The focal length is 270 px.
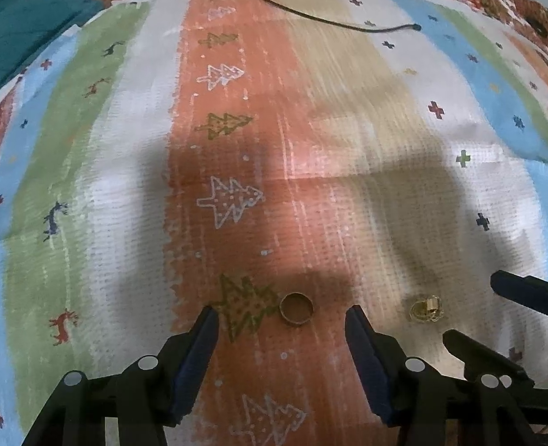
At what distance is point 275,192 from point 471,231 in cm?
14.9

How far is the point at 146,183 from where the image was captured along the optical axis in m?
0.171

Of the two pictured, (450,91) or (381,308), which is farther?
(450,91)

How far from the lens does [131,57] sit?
0.234 metres

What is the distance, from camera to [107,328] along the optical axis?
0.455 feet

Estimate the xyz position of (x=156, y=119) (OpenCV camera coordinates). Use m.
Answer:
(-0.095, -0.085, 0.194)

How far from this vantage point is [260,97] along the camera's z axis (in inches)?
8.03

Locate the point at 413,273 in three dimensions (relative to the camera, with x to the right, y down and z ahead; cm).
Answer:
(9.0, 3.1, 15.6)

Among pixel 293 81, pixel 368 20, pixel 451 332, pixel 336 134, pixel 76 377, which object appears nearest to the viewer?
pixel 76 377

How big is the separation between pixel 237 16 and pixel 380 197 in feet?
0.890

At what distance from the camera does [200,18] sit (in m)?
0.256

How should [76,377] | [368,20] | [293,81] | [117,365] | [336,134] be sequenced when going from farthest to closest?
1. [368,20]
2. [293,81]
3. [336,134]
4. [117,365]
5. [76,377]

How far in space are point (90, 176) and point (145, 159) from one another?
0.161 feet

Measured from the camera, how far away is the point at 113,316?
141 millimetres

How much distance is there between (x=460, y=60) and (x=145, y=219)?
39.6 centimetres

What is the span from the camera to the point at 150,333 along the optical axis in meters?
0.138

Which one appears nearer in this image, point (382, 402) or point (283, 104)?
point (382, 402)

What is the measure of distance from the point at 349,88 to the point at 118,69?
0.241m

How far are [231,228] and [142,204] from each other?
0.209 ft

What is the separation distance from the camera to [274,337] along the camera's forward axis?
5.49 inches

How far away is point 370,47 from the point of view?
23.8 cm

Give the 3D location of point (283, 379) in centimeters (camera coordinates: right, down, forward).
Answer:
(0.4, 8.4, 13.0)

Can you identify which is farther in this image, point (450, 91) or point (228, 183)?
point (450, 91)
